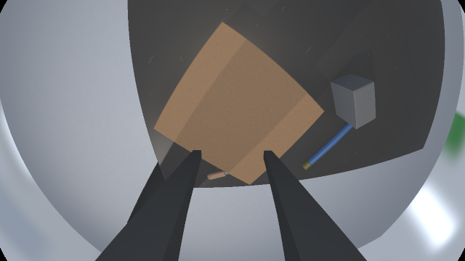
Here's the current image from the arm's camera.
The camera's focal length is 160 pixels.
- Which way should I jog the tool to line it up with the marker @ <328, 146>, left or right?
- Right
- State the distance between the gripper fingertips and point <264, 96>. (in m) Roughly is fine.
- 0.09 m
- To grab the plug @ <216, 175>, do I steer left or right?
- Left
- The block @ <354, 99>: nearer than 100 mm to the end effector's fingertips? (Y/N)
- N
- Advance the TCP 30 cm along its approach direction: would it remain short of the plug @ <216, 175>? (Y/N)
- N
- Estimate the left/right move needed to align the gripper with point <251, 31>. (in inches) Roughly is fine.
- Right: 1 in
